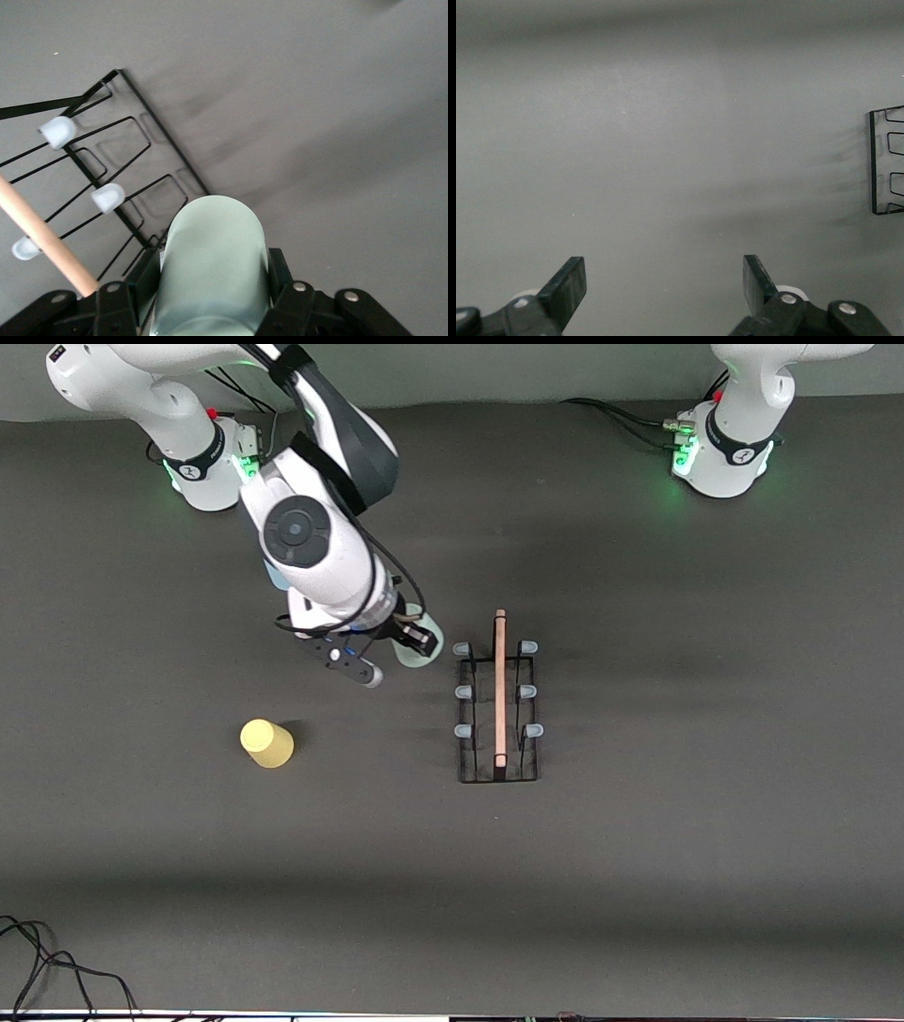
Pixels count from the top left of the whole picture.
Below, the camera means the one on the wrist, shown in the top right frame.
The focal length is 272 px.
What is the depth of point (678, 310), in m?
0.63
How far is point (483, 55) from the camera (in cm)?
54.9
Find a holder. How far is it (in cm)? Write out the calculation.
Location: (884, 161)
Edge pixels: (885, 108), (885, 213)
Apparent span = 213 - 108 = 105 px
Real span ~ 22.9 cm
Depth = focal length * real span / apparent span = 272 * 22.9 / 105 = 59.3 cm
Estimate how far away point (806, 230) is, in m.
0.60
